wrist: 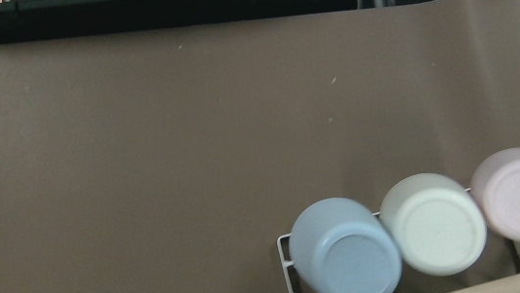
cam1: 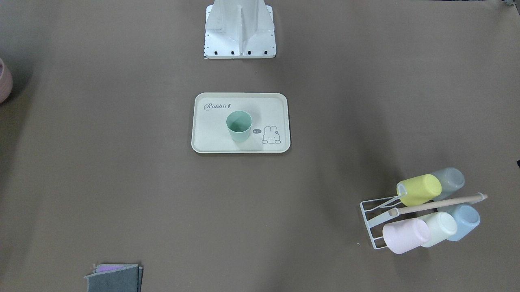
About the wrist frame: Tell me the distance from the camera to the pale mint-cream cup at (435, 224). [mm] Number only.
290
